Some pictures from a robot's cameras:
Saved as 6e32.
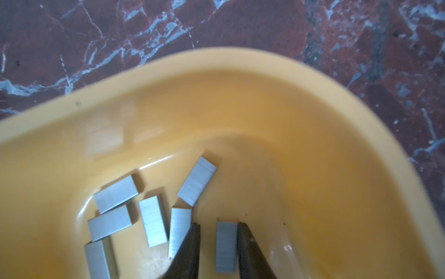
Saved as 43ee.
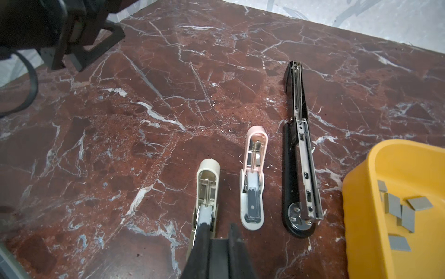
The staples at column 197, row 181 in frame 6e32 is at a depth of 9.6 cm.
